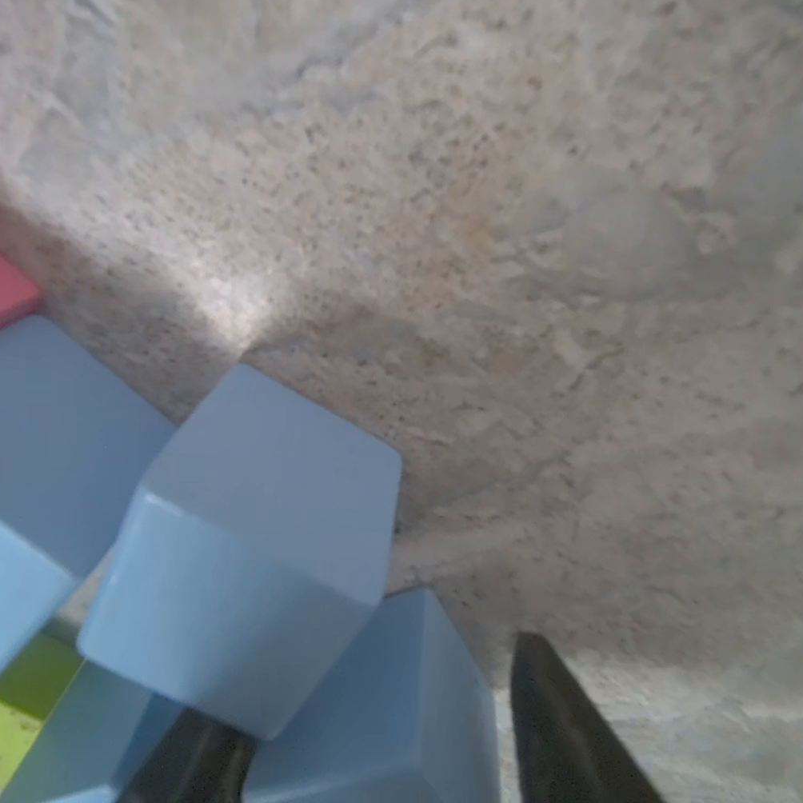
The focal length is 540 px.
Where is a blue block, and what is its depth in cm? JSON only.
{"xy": [246, 574], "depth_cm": 6.4}
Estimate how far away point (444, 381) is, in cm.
8.3
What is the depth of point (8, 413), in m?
0.07
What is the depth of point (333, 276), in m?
0.08
